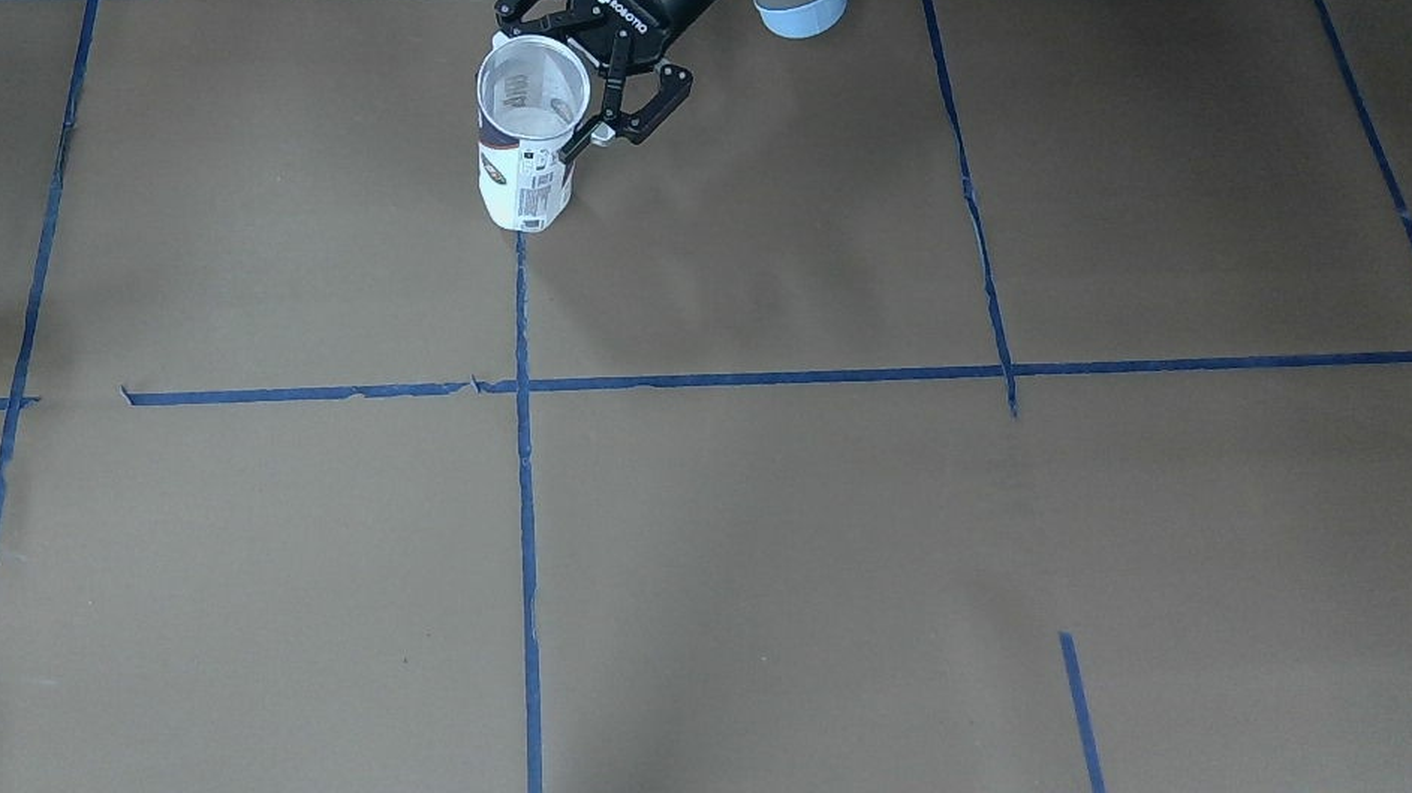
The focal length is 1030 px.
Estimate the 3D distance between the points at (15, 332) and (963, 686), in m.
0.783
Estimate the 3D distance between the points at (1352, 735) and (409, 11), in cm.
95.7
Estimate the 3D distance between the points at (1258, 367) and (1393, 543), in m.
0.161
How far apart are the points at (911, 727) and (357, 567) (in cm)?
42.0
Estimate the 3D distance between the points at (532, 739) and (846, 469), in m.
0.312
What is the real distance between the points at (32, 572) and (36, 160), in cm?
35.2
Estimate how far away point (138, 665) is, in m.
0.740
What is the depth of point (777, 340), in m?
0.860
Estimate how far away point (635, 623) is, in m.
0.764
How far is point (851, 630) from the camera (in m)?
0.768
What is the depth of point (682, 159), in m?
0.927
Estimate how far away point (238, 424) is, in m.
0.813
